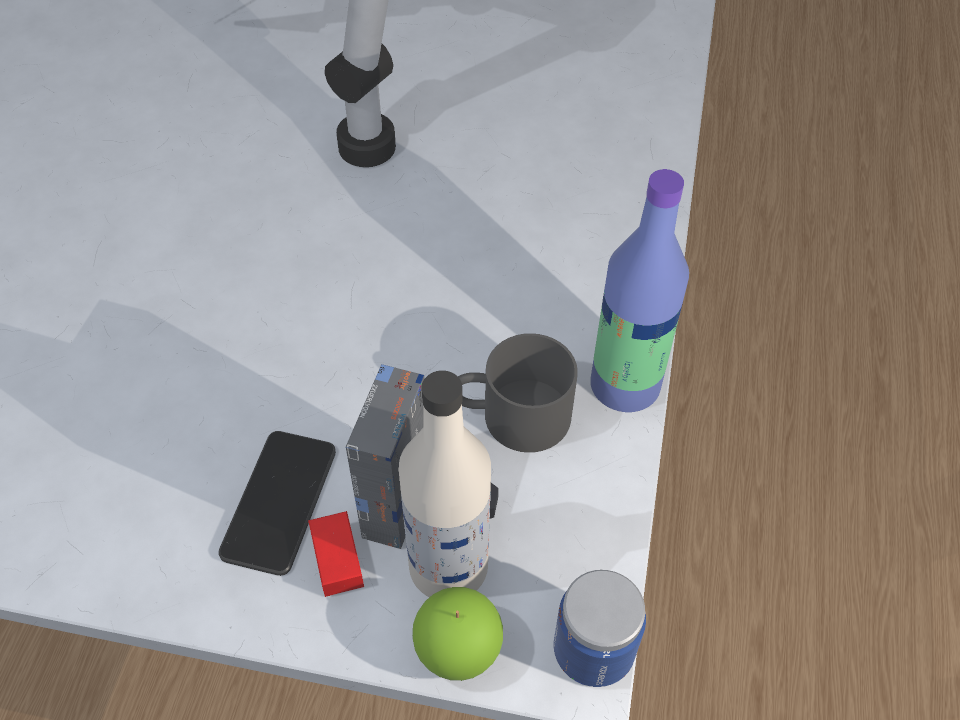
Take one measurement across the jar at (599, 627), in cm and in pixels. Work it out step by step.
True size: about 7.3 cm
Endpoints: (558, 614), (640, 641)
Apparent size = sqrt((640 - 558)^2 + (641 - 614)^2) = 86 px
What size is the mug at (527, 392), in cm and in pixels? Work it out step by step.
True size: about 11.5 cm
Endpoints: (493, 349), (563, 437)
Apparent size = sqrt((563 - 493)^2 + (437 - 349)^2) = 112 px
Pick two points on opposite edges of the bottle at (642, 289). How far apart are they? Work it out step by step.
True size: about 7.3 cm
Endpoints: (606, 280), (682, 300)
Apparent size = sqrt((682 - 606)^2 + (300 - 280)^2) = 79 px
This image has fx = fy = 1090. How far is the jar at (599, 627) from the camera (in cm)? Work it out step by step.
Distance from the camera = focal length * true size / apparent size = 1090 * 7.3 / 86 = 92.5 cm
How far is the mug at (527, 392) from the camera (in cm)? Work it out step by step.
Distance from the camera = focal length * true size / apparent size = 1090 * 11.5 / 112 = 111.9 cm
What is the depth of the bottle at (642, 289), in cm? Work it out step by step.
Distance from the camera = focal length * true size / apparent size = 1090 * 7.3 / 79 = 100.7 cm
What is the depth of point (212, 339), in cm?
119.9
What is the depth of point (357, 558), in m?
1.02
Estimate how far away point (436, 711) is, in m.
1.82
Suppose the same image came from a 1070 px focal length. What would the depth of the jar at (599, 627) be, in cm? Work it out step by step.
Distance from the camera = focal length * true size / apparent size = 1070 * 7.3 / 86 = 90.8 cm
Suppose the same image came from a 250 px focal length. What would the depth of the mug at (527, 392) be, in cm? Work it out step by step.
Distance from the camera = focal length * true size / apparent size = 250 * 11.5 / 112 = 25.7 cm
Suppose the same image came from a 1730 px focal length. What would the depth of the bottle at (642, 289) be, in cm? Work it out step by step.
Distance from the camera = focal length * true size / apparent size = 1730 * 7.3 / 79 = 159.9 cm
